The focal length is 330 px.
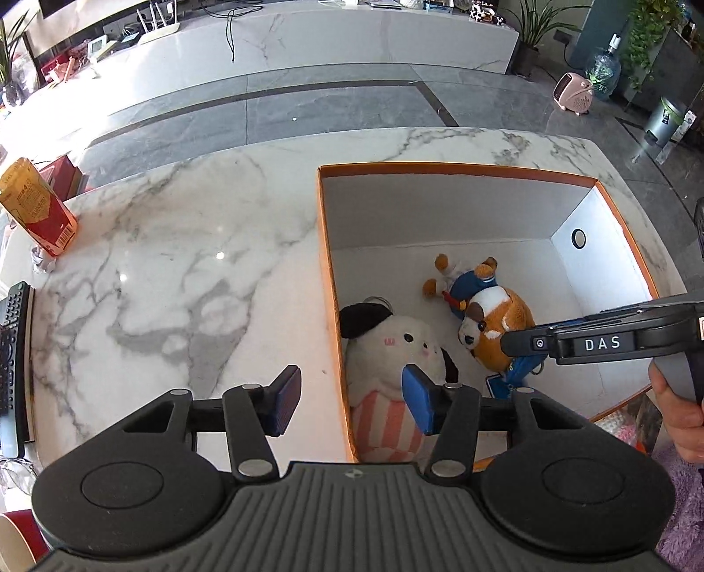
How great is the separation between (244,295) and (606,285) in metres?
0.38

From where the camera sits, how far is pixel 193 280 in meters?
0.31

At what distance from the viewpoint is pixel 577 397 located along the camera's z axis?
0.916 ft

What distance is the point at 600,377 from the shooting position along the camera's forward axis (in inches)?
11.42

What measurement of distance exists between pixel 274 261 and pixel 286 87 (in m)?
1.21

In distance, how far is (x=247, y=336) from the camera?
292 mm

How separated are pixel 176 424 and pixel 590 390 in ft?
1.25

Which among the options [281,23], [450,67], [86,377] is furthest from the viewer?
[450,67]

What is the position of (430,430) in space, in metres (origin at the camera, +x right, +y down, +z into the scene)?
(0.025, 0.044, 0.099)

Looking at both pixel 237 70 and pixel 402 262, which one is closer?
pixel 402 262

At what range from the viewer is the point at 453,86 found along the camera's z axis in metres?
1.29

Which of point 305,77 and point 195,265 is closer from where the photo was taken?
point 195,265

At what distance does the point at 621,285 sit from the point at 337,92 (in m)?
1.28

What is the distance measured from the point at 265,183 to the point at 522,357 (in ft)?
1.09

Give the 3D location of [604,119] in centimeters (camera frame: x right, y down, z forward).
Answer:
(165.7, -115.5, 144.9)

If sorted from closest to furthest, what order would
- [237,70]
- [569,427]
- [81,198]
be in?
[569,427]
[81,198]
[237,70]

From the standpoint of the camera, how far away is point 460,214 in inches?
11.88

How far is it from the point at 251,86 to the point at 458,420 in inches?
59.52

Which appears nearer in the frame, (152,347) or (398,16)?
(152,347)

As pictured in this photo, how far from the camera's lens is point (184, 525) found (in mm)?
40

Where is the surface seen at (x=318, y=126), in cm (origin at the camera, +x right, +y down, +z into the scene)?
(-12.2, -59.5, 105.3)

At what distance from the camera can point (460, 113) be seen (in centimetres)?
117.6

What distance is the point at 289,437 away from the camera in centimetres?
25.5
